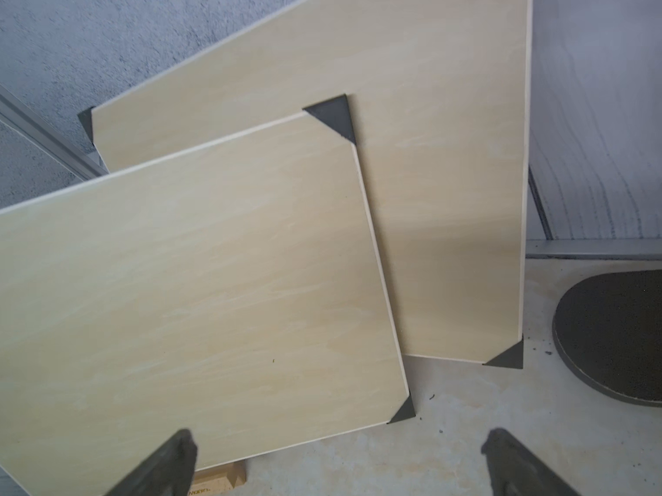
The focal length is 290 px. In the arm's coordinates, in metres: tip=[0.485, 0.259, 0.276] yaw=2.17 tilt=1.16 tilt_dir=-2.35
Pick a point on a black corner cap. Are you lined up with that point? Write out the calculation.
Black corner cap: at (332, 111)
Where the gripper would land if it went straight down: (451, 483)
Offset right in the picture ≈ -0.004 m
Offset up in the picture ≈ 0.175 m
Picture right, in the arm's axes = (cos(yaw), sin(yaw)) = (cos(2.17), sin(2.17)) = (-0.564, 0.826)
Picture up, in the arm's axes = (-sin(yaw), cos(yaw)) = (-0.826, -0.564)
Move = offset right · picture right + offset up · picture up = -0.004 · (-0.564, 0.826) + 0.175 · (-0.826, -0.564) = (-0.142, -0.102) m
Goal = tip + move = (0.485, 0.259) + (-0.142, -0.102) = (0.343, 0.157) m
Distance to move = √((-0.142)² + (-0.102)²) = 0.175 m
Lined up (within 0.02 m)? 0.175 ≥ 0.02, so no
